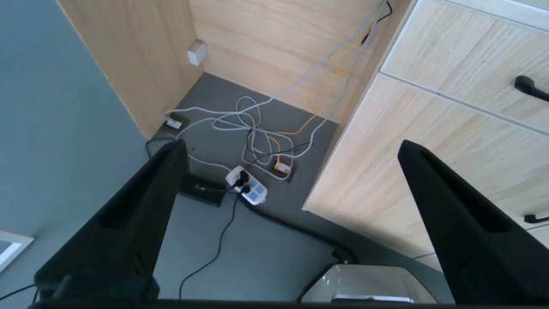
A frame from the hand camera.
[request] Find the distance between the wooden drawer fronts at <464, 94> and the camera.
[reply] 395 millimeters.
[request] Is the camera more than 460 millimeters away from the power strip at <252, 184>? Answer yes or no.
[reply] Yes.
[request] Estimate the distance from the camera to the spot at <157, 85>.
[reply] 997 millimeters.
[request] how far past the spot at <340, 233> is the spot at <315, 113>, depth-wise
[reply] 178 millimeters.
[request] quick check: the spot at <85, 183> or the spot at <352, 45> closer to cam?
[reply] The spot at <352, 45>.
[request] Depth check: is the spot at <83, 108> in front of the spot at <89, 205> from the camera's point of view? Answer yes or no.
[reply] No.
